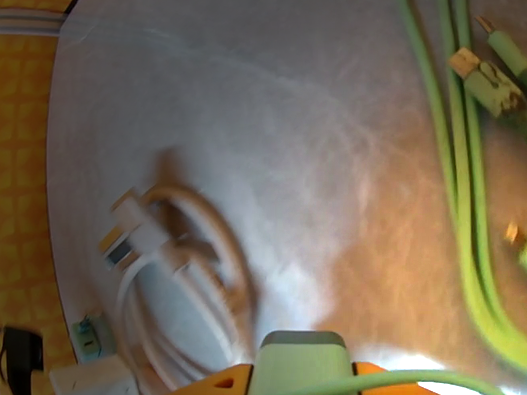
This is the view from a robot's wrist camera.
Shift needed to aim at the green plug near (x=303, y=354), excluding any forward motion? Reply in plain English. 0.1 in to the left and 0.5 in up in the tool frame.
